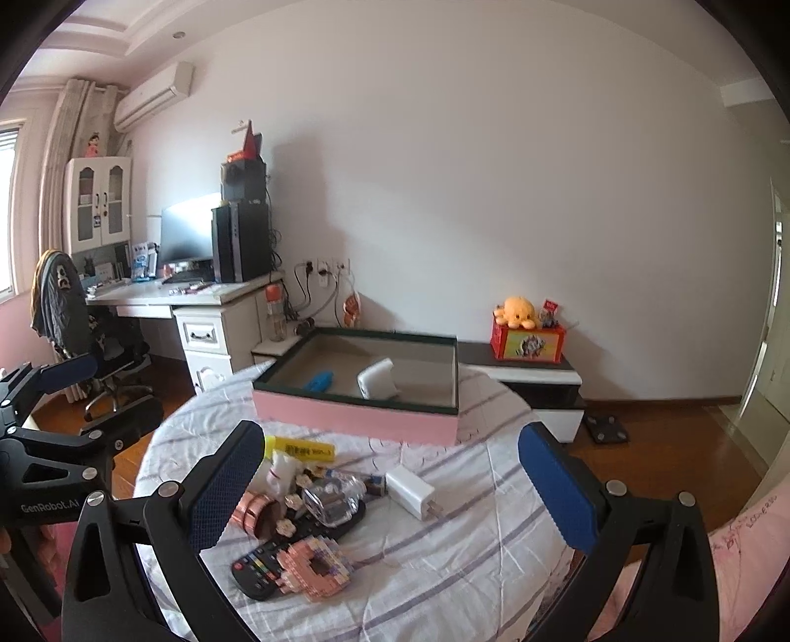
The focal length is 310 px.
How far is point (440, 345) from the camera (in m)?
0.561
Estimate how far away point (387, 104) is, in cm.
116.7
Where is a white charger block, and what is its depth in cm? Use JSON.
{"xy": [376, 384], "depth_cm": 43.0}
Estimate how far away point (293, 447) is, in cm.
31.4
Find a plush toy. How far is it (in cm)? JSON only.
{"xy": [517, 313], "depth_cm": 123.4}
